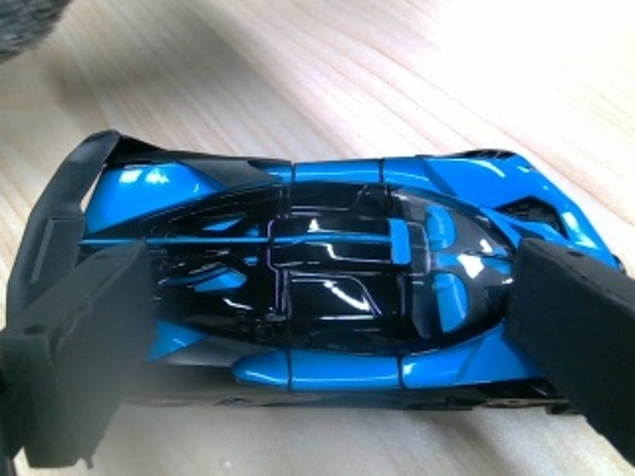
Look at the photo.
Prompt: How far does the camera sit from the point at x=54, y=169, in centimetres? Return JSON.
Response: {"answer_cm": 15.0}

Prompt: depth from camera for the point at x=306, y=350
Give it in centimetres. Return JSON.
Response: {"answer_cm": 9.6}

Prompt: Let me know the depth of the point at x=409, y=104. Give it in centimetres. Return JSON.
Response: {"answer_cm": 16.5}

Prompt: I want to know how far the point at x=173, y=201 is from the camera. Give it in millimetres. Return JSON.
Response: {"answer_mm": 112}

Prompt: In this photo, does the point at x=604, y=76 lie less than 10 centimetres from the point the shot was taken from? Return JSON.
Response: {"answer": false}

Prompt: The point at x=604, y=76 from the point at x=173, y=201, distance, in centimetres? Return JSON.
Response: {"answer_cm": 16.7}

